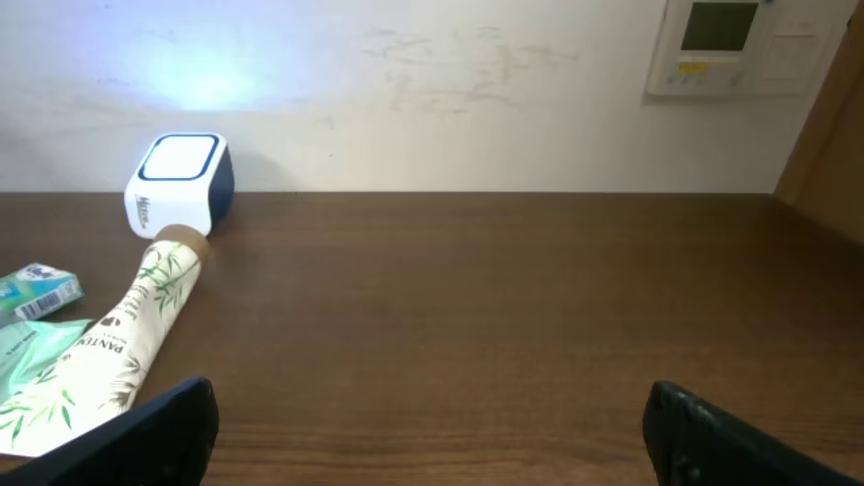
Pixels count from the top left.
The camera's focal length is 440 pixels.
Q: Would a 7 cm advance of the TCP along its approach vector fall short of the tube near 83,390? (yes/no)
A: Yes.
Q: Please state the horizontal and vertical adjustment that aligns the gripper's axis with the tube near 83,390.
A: Left by 0.217 m, down by 0.127 m.
